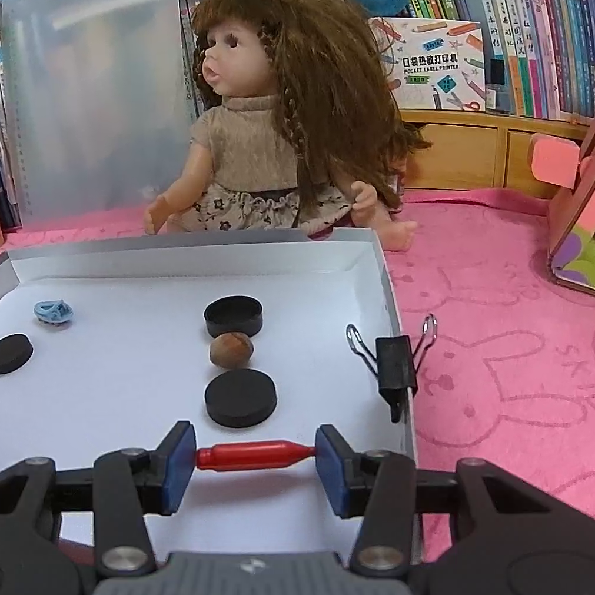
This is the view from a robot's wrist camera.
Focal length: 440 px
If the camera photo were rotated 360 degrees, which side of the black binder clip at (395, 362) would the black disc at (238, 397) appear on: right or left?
left
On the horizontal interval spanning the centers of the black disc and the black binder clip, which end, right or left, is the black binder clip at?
right
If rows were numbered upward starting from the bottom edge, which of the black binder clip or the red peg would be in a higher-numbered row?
the black binder clip
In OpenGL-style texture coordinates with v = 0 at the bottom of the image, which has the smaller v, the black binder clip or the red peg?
the red peg
